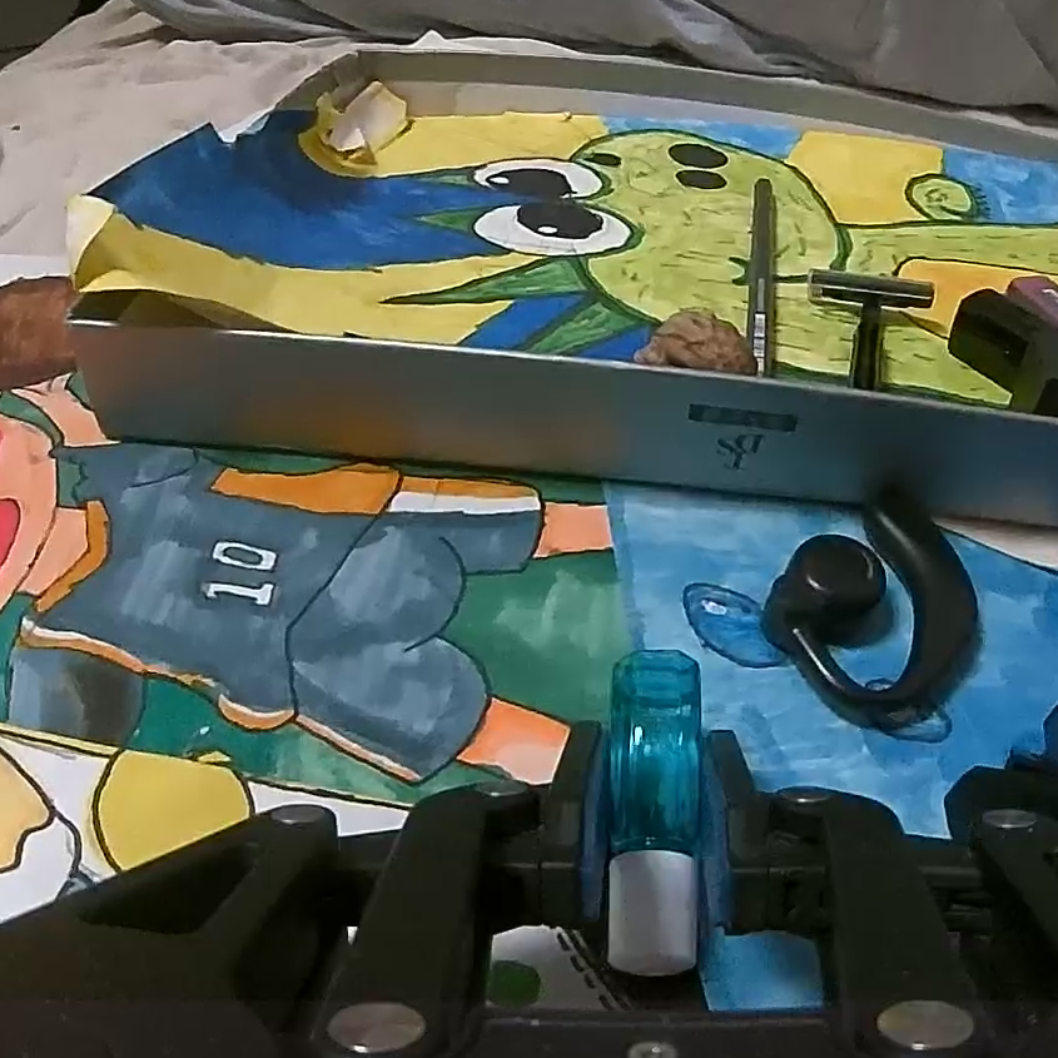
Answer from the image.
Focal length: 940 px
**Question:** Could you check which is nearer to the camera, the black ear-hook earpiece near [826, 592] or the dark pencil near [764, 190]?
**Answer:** The black ear-hook earpiece.

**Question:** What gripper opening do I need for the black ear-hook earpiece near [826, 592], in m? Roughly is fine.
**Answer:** 0.04 metres, roughly.

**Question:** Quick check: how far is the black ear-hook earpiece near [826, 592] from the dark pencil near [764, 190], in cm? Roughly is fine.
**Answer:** roughly 22 centimetres

